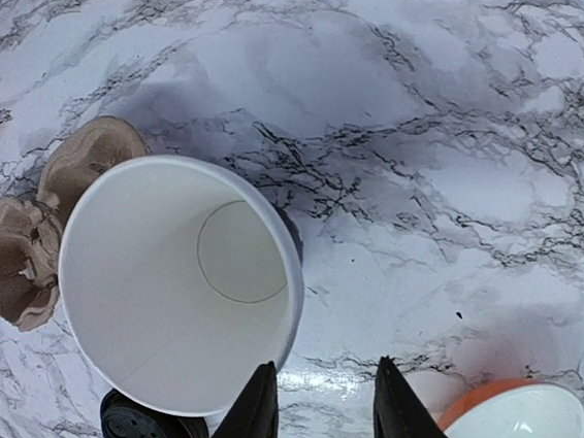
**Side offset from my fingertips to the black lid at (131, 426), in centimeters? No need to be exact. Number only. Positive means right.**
-14

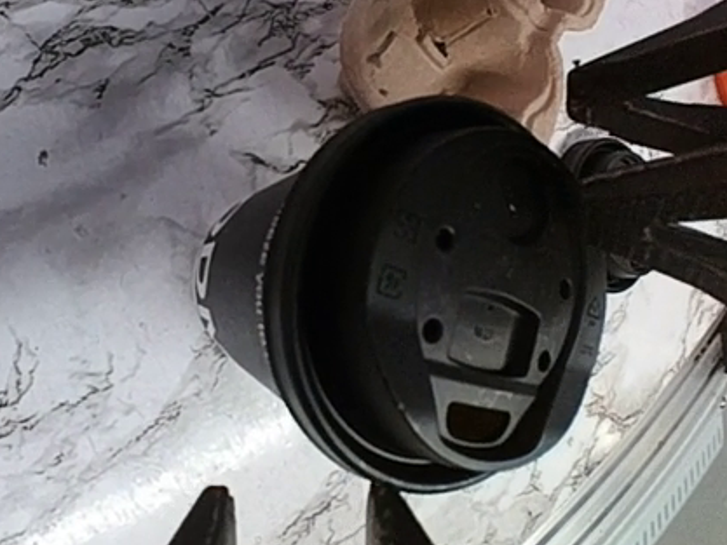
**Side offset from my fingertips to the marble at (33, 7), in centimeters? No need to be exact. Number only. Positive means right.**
-9

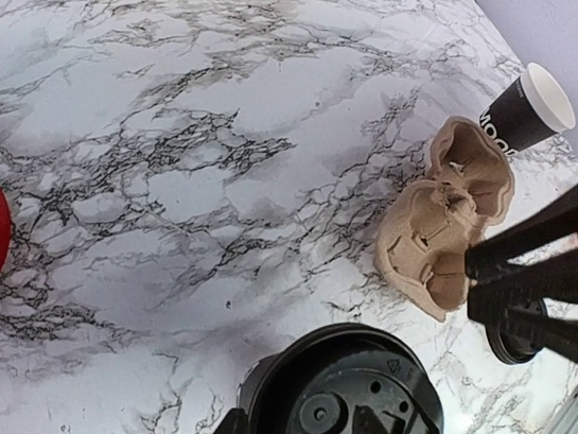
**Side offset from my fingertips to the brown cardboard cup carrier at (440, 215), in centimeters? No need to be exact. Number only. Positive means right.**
12

